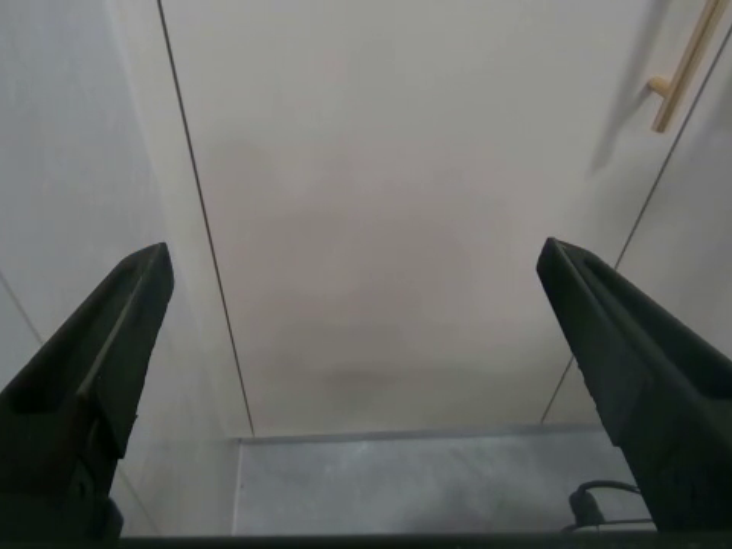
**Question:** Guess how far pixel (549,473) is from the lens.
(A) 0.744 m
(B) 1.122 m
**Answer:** (A)

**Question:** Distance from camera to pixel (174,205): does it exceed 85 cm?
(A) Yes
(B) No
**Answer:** (B)

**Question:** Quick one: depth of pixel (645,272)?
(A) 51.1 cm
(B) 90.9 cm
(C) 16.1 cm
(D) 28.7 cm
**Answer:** (A)

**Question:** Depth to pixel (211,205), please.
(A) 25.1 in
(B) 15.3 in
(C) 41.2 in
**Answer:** (B)

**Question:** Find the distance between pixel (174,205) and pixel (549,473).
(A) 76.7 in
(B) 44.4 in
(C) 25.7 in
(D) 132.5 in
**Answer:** (C)

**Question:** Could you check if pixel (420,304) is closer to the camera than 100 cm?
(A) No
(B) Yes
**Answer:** (B)

